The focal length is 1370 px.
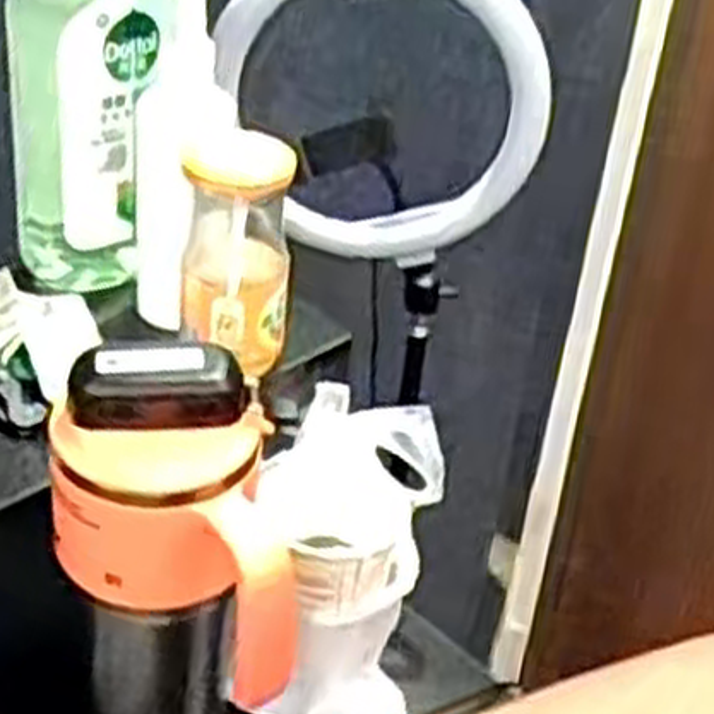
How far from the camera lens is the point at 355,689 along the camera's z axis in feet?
2.683

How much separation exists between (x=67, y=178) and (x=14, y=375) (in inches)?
5.26

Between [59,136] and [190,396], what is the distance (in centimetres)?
23.9

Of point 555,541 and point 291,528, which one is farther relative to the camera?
point 555,541

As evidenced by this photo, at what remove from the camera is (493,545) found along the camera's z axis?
182.9 cm

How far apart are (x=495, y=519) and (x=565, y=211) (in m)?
0.440

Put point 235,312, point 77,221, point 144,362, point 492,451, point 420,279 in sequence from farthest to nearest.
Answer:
1. point 492,451
2. point 420,279
3. point 77,221
4. point 235,312
5. point 144,362

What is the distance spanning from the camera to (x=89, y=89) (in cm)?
76.6

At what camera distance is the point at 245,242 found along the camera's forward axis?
2.511 feet

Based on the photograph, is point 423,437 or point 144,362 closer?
point 144,362

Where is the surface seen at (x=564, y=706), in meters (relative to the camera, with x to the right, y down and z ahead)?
(0.064, 0.108, 0.425)

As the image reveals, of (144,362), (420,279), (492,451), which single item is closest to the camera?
(144,362)

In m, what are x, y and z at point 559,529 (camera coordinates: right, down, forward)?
(0.270, 0.233, 1.852)

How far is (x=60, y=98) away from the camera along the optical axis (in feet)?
2.518

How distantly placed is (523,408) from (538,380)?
4.8 cm

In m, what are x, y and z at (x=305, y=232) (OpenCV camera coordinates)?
(-0.040, -0.095, 1.051)

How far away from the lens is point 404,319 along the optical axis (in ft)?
3.646

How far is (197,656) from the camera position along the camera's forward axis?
717mm

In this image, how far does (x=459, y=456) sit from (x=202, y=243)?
3.271 feet

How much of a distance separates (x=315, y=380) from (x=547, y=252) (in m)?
0.724

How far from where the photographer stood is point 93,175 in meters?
0.804

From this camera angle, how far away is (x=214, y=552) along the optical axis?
0.623 meters

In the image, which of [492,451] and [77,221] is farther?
[492,451]
